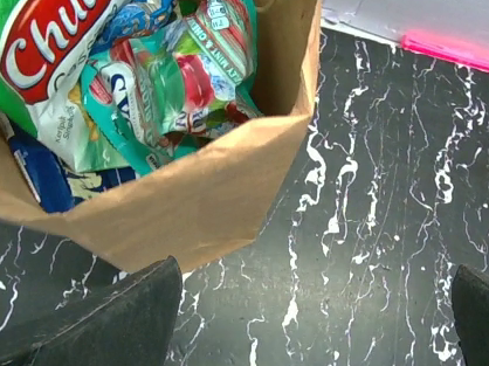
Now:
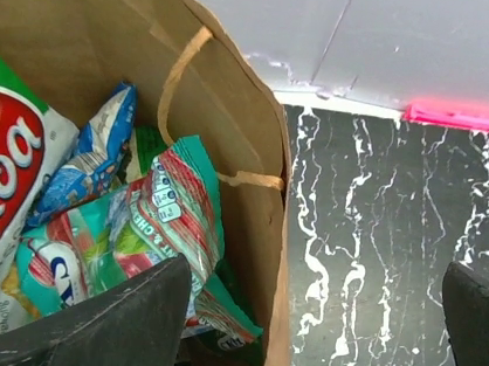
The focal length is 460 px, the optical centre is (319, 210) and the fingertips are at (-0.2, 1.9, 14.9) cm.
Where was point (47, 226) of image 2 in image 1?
[110, 50]
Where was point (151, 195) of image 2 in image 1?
[207, 9]
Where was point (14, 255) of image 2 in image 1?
[81, 71]
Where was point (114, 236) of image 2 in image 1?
[171, 46]
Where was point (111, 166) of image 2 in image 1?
[162, 15]
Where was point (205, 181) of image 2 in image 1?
[247, 8]
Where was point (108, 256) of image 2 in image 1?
[166, 58]
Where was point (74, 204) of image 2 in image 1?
[134, 34]
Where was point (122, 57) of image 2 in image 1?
out of view
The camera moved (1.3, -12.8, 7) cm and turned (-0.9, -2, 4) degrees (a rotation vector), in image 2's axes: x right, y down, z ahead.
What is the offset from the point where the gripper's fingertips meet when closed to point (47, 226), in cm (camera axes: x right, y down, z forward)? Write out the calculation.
Same point in image 1: (110, 50)
Lens distortion: small
Corrected for the turn = (110, 50) rotated by (0.9, 2, -4) degrees = (117, 59)
Disparity in y = 59 - 226 = -167 px
Pixels from centre = 59 - 210 = -151 px
Depth = (focal length * move down - pixels from centre * move ahead) / disparity = (460 * (-12.8) - (-151) * 7) / (-167) = (-5888 - (-1057)) / (-167) = -4831 / (-167) = 28.9 cm
Right of the camera ~ -17.3 cm
Down from the camera ~ 1.0 cm
Offset = (right, down, depth) - fingertips = (-17.3, 1.0, 28.9) - (-0.2, 1.9, 14.9) = (-17.1, -0.9, 14.0) cm
If I closed now, would that point be between the fingertips? no
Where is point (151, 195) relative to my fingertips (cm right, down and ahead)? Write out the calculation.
Same point in image 1: (207, 9)
Lens distortion: small
Corrected for the turn = (207, 9) rotated by (0.9, 2, -4) degrees = (209, 10)
Disparity in y = 10 - 195 = -185 px
Pixels from centre = 10 - 210 = -200 px
Depth = (focal length * move down - pixels from centre * move ahead) / disparity = (460 * (-12.8) - (-200) * 7) / (-185) = (-5888 - (-1400)) / (-185) = -4488 / (-185) = 24.3 cm
Right of the camera = (x - centre x) * depth / focal length = (151 - 319) * 24.3 / 460 = -8.9 cm
Down from the camera = (y - centre y) * depth / focal length = (195 - 210) * 24.3 / 460 = -0.8 cm
Offset = (right, down, depth) - fingertips = (-8.9, -0.8, 24.3) - (-0.2, 1.9, 14.9) = (-8.7, -2.7, 9.4) cm
If I closed now, would that point be between the fingertips? no
